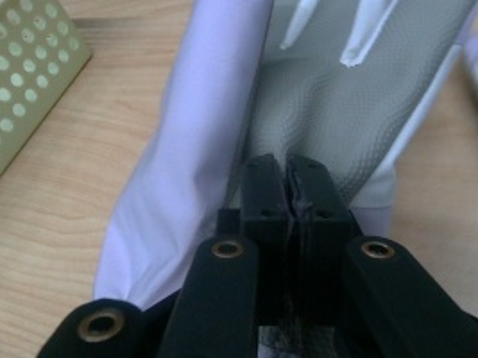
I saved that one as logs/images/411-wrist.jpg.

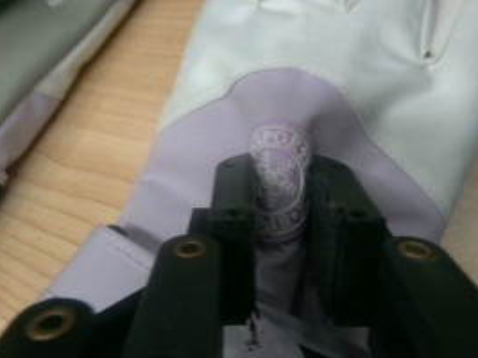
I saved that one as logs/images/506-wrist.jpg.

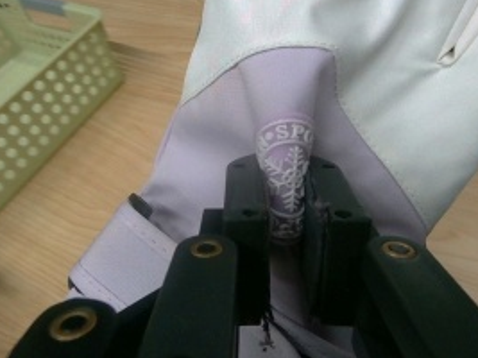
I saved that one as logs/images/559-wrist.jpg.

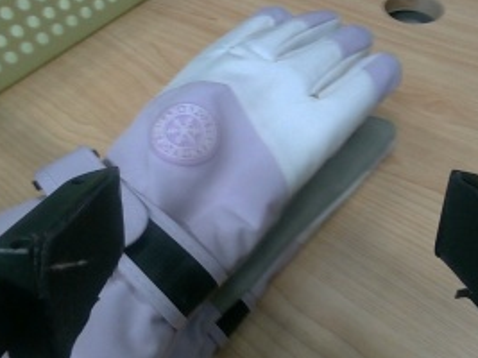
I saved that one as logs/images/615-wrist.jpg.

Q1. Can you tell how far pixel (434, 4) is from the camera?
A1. 33.7 cm

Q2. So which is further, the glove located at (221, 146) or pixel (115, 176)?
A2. the glove located at (221, 146)

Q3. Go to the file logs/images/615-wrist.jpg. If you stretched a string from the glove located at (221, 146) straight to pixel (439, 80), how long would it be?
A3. 20.0 cm

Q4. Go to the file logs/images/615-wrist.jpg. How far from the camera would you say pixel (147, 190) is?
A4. 15.9 cm

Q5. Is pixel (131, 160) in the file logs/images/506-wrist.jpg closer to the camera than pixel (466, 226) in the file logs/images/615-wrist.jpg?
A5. no

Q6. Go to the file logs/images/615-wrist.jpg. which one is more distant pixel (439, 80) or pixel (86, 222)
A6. pixel (439, 80)

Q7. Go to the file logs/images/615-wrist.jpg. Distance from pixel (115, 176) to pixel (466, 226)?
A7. 8.0 cm

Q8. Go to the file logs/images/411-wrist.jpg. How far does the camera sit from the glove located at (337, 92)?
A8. 15.0 cm

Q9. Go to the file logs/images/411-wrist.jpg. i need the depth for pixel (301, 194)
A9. 8.7 cm

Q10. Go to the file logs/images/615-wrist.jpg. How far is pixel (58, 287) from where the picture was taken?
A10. 6.6 cm

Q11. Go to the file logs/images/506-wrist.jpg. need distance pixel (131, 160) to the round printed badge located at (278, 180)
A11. 8.9 cm

